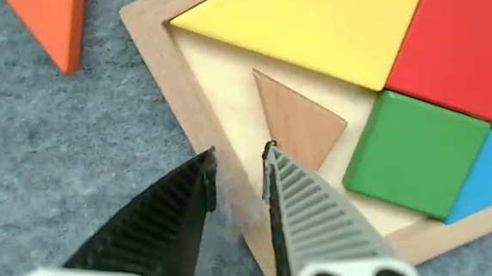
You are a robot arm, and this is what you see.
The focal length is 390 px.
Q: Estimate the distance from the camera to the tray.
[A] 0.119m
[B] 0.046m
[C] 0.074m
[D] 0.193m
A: A
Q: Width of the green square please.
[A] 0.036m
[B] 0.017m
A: A
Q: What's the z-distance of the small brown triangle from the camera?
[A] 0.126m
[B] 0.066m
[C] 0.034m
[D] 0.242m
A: A
